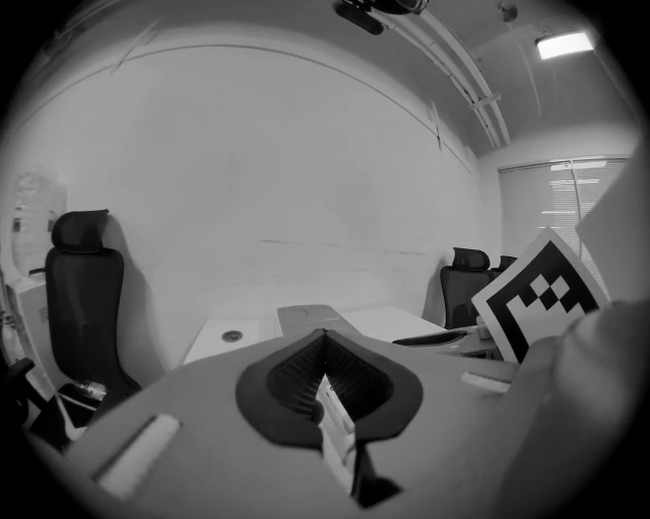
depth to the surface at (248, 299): 0.547 meters
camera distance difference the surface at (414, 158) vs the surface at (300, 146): 0.295 meters
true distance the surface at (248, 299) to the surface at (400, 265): 0.813 meters
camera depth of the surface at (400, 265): 0.864 meters
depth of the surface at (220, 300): 0.501 meters
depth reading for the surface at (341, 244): 0.693 meters
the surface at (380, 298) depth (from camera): 0.821 meters
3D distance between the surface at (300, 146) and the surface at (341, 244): 0.472 meters
